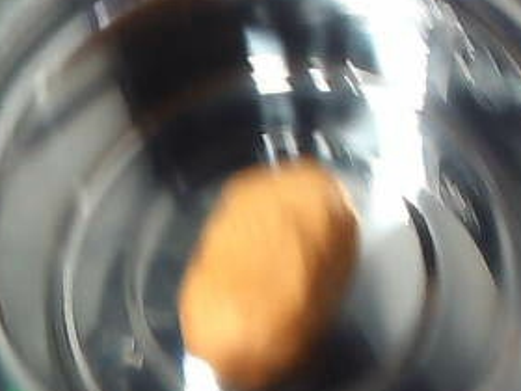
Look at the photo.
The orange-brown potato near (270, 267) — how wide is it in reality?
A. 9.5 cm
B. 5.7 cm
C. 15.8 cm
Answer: B
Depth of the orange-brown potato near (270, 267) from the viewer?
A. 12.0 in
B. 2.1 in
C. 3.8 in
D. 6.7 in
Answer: A
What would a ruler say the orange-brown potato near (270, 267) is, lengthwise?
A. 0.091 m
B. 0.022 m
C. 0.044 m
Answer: A
